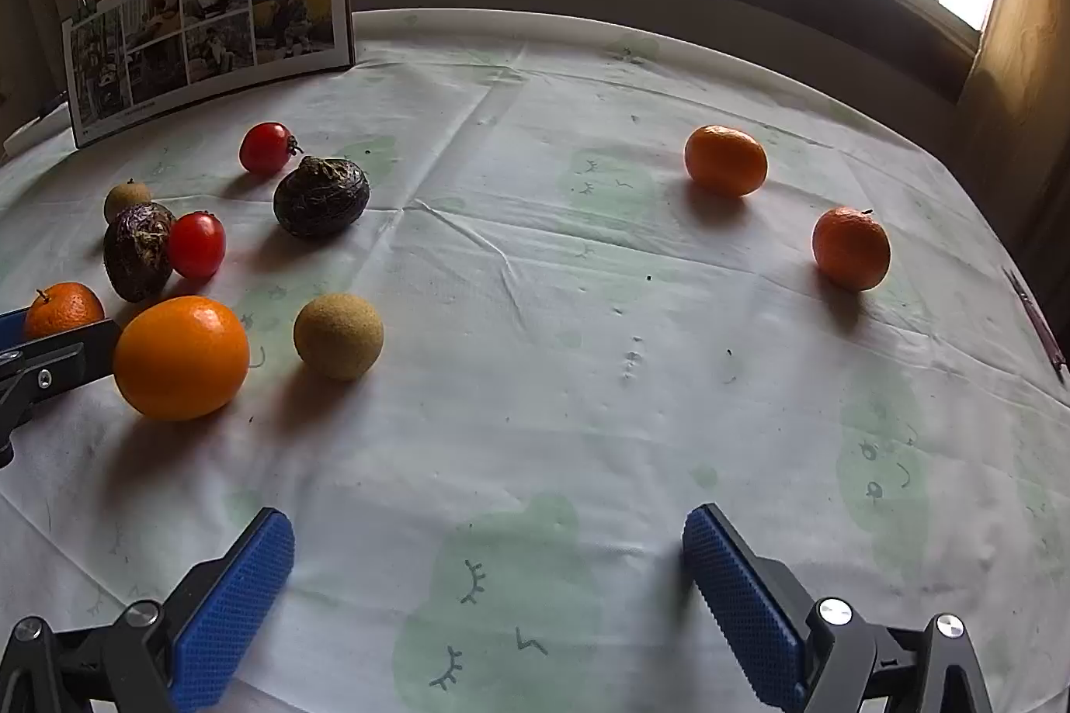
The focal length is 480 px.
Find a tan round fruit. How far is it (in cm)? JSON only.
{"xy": [339, 335], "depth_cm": 12.5}
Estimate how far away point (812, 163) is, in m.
0.235
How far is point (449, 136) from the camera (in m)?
0.226
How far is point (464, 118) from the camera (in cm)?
24.0
